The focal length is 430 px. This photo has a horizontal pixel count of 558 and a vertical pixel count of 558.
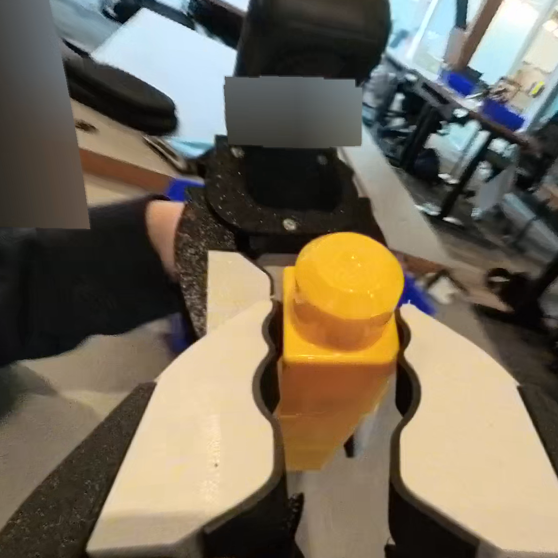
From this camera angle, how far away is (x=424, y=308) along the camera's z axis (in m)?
0.522

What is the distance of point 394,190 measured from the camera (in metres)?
1.114

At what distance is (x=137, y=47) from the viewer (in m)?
1.241

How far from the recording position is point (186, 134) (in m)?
0.881

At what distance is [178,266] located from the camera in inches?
7.38

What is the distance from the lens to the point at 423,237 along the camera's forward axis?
3.030ft

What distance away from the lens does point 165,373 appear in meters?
0.098

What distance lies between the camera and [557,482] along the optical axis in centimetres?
6.0

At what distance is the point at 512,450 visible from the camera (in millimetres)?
68
